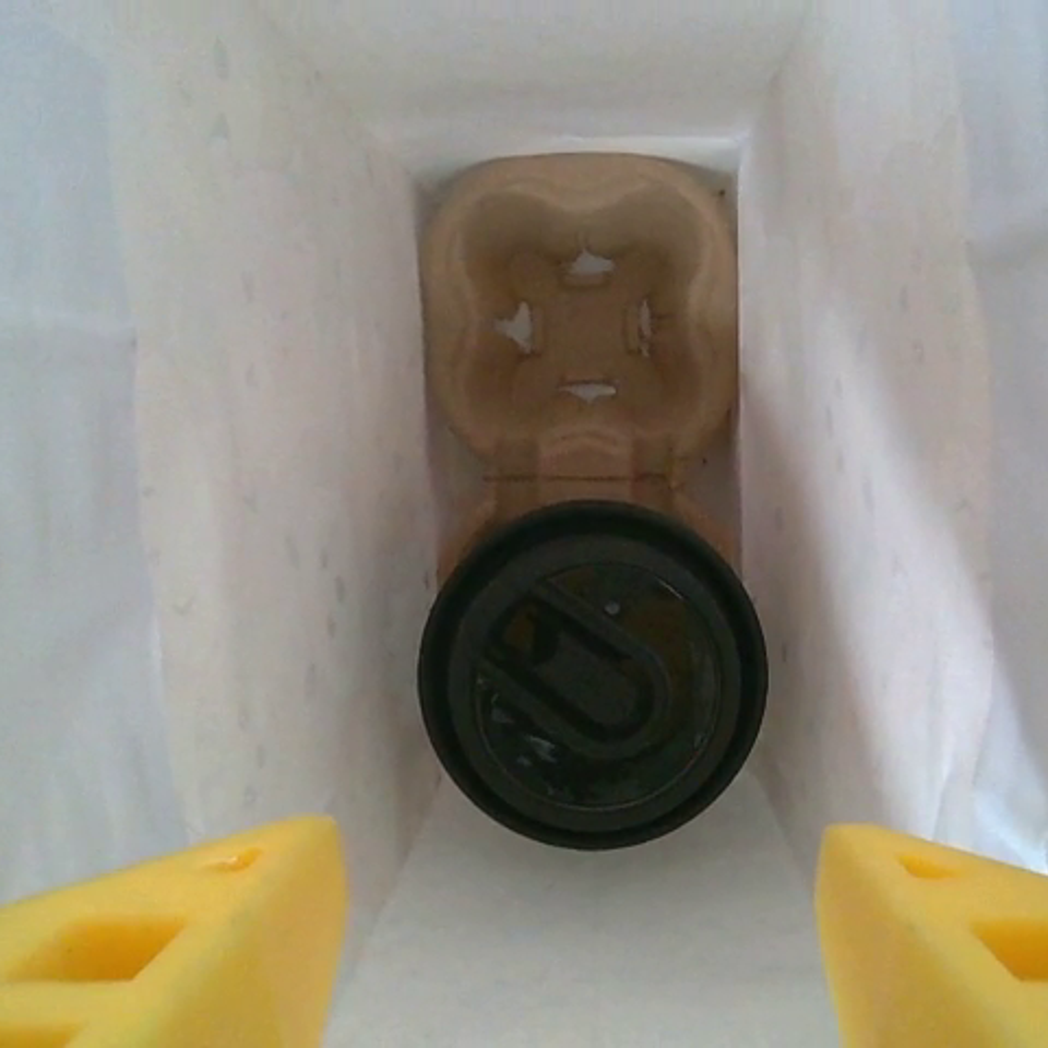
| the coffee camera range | 0.21 m |
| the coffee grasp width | 0.09 m |
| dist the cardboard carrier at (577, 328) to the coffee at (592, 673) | 0.17 m |
